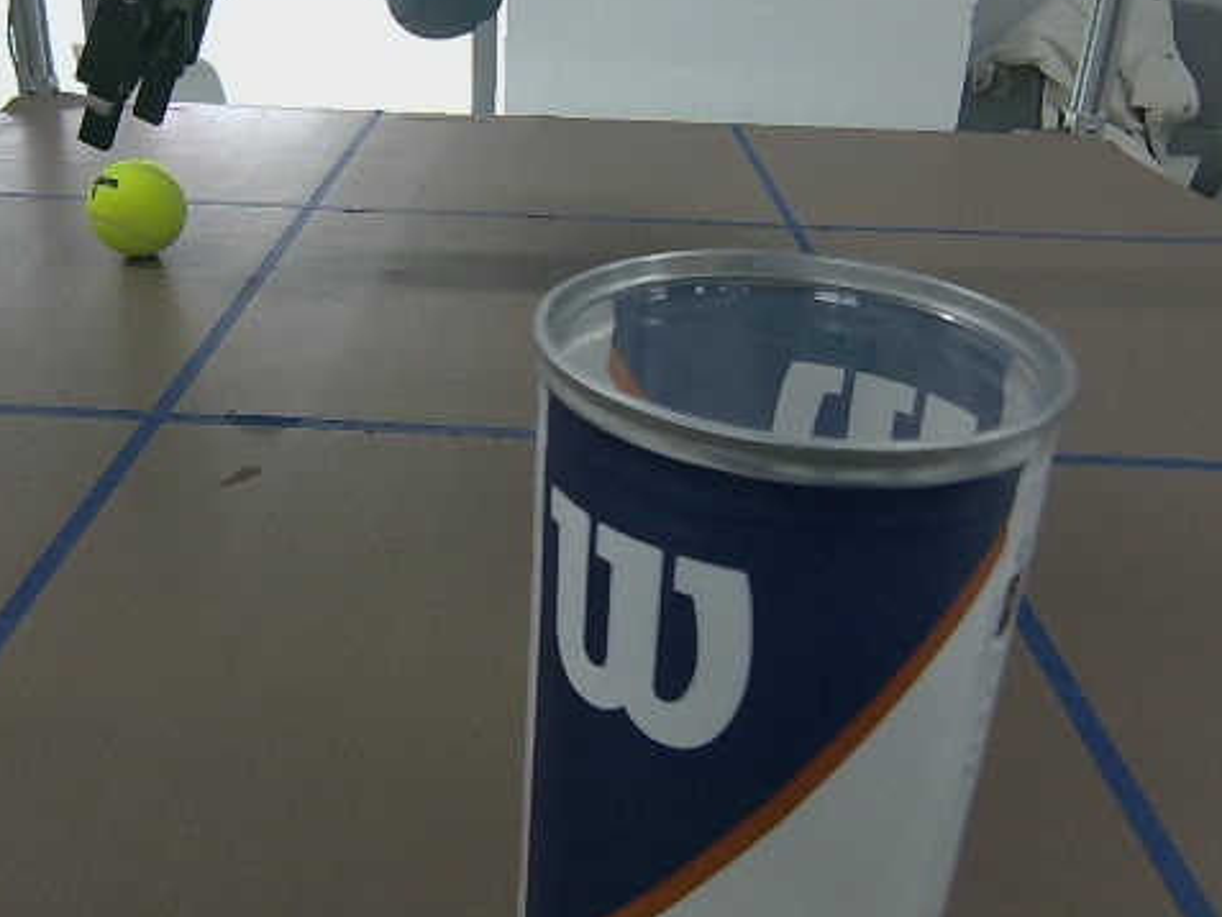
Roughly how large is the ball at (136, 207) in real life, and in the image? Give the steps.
Real size ≈ 6.5 cm
Endpoints: (101, 172), (170, 241)
Apparent size = √((170 − 101)² + (241 − 172)²) = 98 px
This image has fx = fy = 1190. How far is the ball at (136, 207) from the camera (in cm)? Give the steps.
Distance from the camera = focal length × real size / apparent size = 1190 × 6.5 / 98 = 78.9 cm
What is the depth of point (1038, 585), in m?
0.505
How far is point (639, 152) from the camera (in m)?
1.200
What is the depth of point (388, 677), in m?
0.434
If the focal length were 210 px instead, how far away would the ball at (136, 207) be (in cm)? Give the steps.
Distance from the camera = focal length × real size / apparent size = 210 × 6.5 / 98 = 13.9 cm
